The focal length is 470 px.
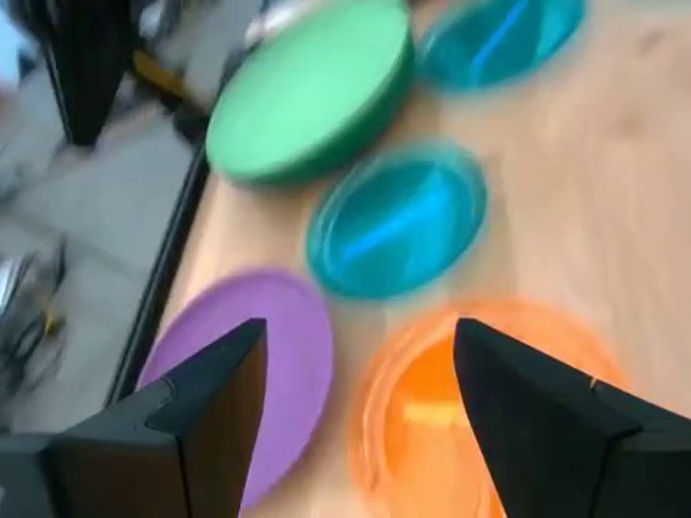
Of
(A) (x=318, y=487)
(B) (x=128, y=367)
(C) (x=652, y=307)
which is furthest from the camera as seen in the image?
(B) (x=128, y=367)

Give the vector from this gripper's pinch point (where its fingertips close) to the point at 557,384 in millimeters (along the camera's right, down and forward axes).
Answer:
(28, -1, -36)

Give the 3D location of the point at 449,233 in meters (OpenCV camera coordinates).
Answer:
(0.079, -0.019, 0.359)

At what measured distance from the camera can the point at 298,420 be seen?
329mm

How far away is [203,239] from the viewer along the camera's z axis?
52.5 centimetres

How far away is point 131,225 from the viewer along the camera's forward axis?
9.192ft

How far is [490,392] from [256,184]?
0.415 metres

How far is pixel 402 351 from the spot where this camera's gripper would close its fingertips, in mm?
222

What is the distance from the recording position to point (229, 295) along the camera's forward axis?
427 millimetres

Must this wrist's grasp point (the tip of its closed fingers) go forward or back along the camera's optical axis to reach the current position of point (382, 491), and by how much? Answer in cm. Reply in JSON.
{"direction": "forward", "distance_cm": 17.0}

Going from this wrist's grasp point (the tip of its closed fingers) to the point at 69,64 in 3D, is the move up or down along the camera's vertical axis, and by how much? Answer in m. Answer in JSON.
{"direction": "up", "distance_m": 0.123}

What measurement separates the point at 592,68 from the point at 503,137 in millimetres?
85

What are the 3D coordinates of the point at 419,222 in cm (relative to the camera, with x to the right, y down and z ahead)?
(5.9, -2.9, 37.9)

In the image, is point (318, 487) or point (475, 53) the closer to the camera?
point (318, 487)

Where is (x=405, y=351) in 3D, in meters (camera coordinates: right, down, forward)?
(0.041, 0.064, 0.324)

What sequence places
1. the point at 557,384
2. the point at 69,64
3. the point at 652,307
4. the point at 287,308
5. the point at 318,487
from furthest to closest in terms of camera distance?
the point at 287,308 > the point at 318,487 > the point at 652,307 > the point at 69,64 > the point at 557,384

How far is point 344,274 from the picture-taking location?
389mm

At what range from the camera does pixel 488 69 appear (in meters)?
0.438

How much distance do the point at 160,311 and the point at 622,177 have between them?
1.409 feet

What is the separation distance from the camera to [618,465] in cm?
6.0

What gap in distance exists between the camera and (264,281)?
41.3 centimetres

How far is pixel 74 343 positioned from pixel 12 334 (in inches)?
25.40

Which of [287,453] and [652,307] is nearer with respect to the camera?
[652,307]

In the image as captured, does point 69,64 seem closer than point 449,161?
Yes

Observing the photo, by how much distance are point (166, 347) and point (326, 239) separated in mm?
177

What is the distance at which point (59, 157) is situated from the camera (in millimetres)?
4158

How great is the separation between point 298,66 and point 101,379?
2073 millimetres
